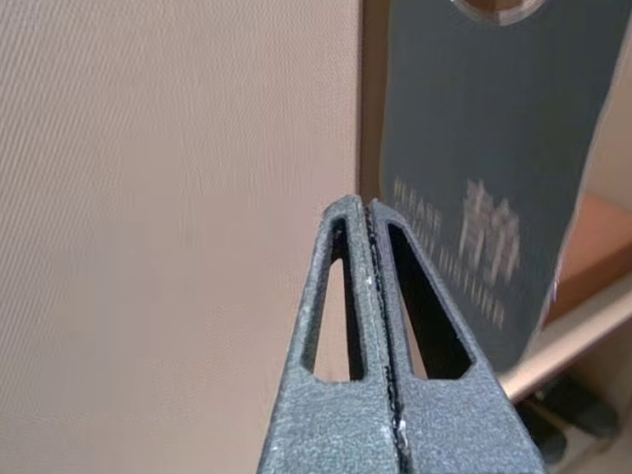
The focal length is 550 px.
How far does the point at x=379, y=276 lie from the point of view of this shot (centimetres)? Depth: 10.1 centimetres.
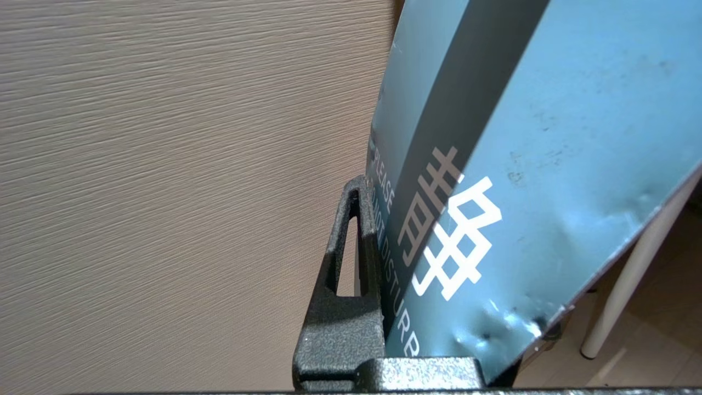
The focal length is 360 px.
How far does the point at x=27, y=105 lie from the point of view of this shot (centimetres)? Depth: 9.3 centimetres.
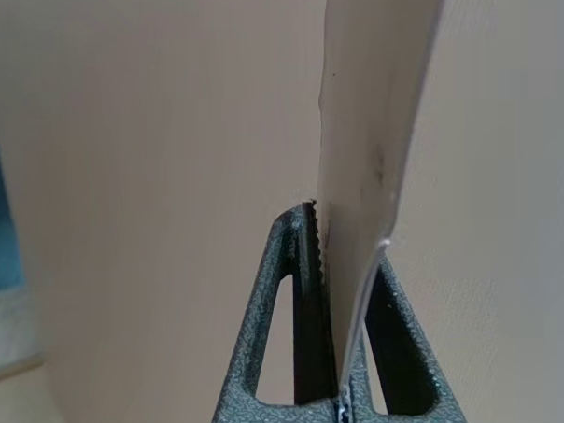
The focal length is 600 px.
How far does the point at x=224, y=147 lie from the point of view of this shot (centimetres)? Depth: 30.8 centimetres.
